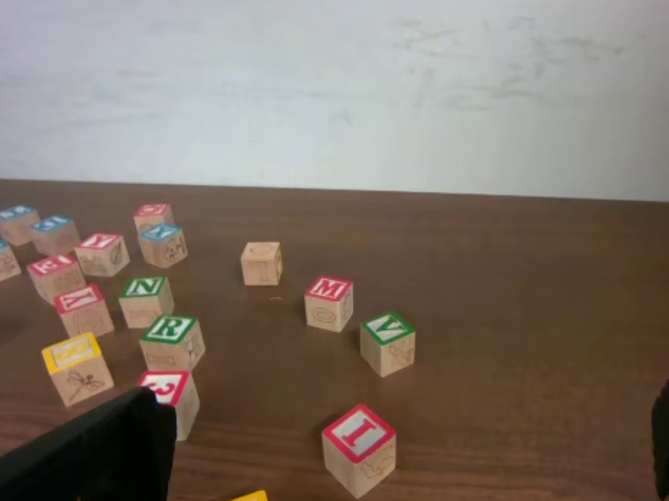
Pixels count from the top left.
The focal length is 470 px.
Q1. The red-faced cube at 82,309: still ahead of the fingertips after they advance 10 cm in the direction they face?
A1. Yes.

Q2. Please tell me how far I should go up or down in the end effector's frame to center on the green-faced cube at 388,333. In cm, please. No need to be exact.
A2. Down by 12 cm.

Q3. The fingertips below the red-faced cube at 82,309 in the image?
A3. Yes.

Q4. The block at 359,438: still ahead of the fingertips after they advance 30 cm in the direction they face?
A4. No.

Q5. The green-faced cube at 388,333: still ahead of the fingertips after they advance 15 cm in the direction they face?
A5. Yes.

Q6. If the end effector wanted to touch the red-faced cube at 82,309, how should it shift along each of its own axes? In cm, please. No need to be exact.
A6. Left by 23 cm, down by 12 cm, forward by 23 cm.

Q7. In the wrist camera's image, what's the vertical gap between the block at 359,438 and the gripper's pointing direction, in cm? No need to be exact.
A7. Down by 13 cm.

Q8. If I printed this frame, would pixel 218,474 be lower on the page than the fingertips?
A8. Yes.

